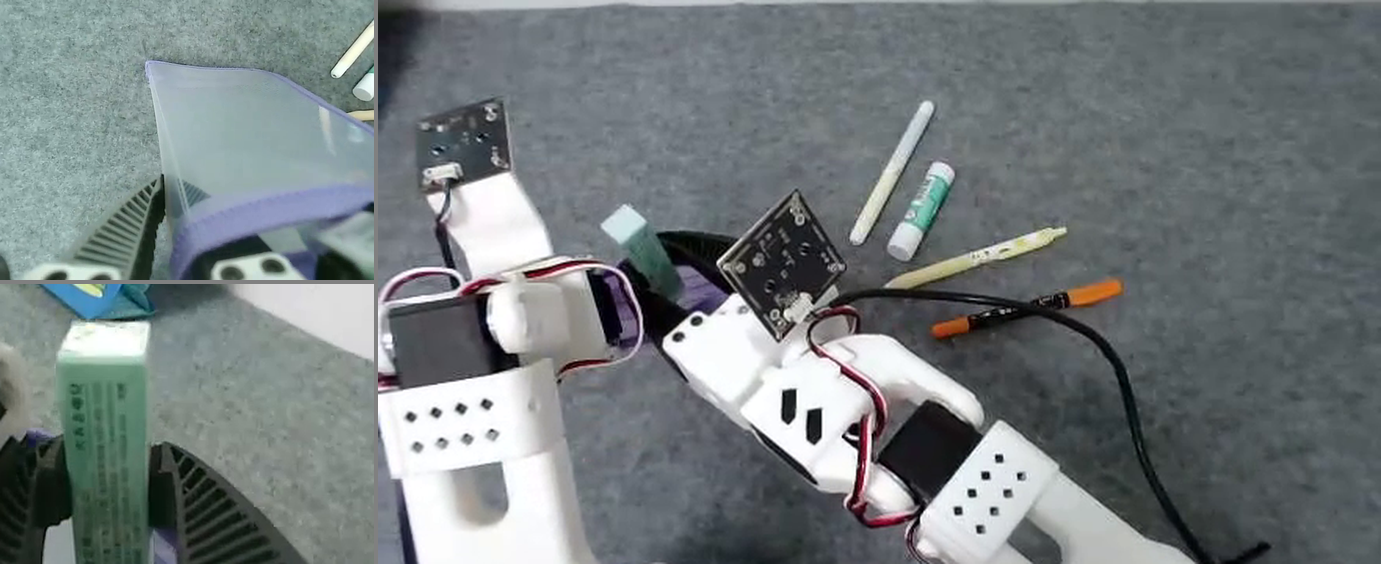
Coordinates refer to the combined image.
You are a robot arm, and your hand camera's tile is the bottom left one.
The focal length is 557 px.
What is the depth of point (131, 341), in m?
0.110
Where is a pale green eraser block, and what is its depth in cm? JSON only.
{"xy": [103, 386], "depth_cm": 10.8}
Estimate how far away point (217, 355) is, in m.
0.513
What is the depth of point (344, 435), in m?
0.425
